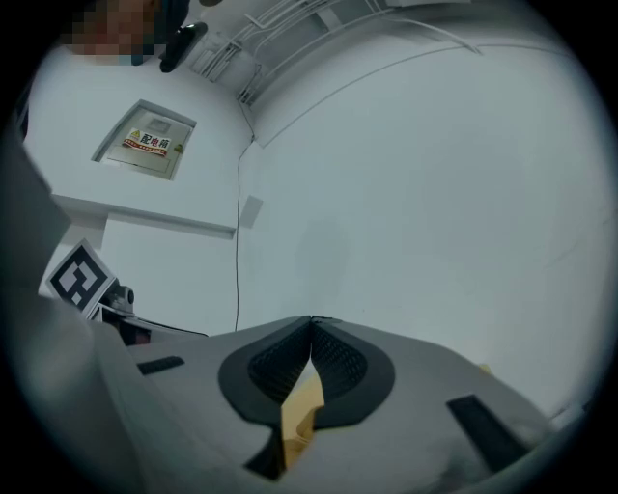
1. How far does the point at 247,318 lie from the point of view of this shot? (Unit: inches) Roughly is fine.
approximately 29 inches
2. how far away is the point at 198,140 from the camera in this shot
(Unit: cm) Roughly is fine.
approximately 66 centimeters
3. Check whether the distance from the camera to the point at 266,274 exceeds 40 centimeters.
yep
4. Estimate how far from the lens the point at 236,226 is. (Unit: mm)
approximately 770 millimeters
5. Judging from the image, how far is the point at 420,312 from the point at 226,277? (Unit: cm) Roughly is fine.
approximately 86 centimeters
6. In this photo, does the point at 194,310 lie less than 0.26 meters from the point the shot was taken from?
nope
